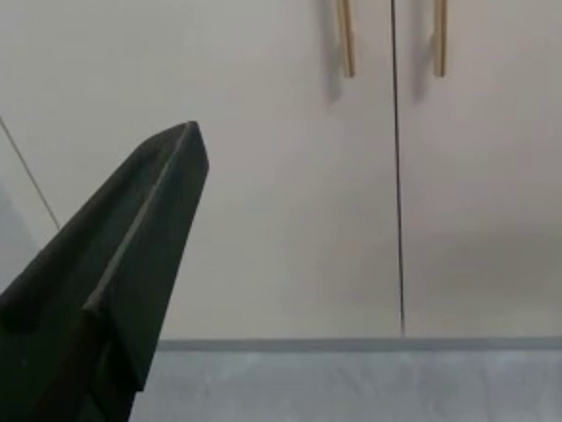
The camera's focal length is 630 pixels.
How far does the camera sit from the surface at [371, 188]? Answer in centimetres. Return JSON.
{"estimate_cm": 68.5}

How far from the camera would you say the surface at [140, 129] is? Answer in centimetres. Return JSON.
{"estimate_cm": 66.5}

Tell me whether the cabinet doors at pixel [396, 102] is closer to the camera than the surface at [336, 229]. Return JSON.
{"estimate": true}

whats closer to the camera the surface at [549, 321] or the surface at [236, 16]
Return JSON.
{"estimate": "surface at [236, 16]"}

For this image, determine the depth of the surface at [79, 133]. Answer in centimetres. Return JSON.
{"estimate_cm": 68.3}

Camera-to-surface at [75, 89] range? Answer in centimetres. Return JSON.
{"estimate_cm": 64.1}

